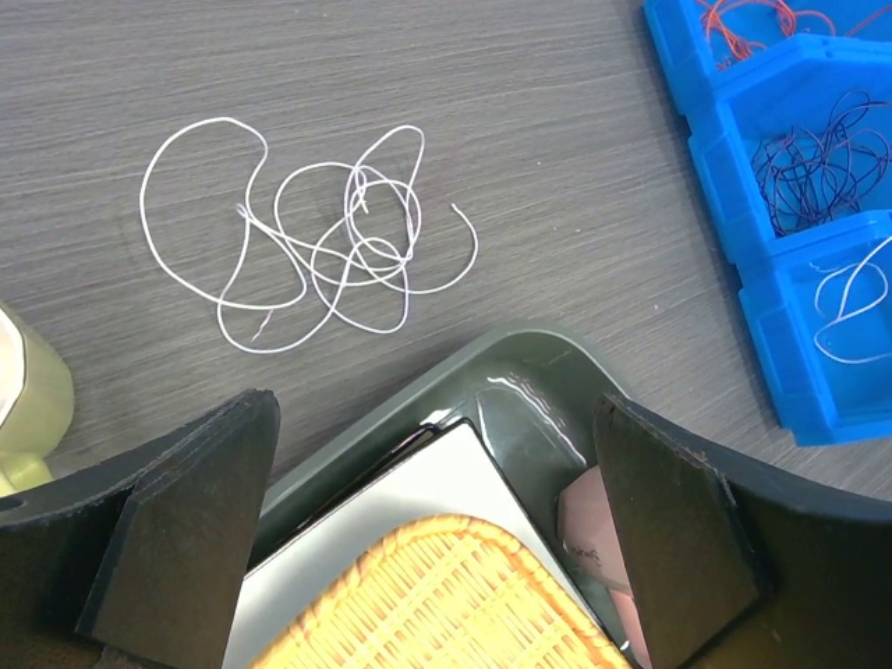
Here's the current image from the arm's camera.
> Determine whether the blue plastic bin seen at <828, 400> must move left or right to become horizontally centred in the image.
A. right
B. left
B
> Judging by the picture, is the gripper right of the green tray seen at <527, 382> or left of it?
A. left
B. right
A
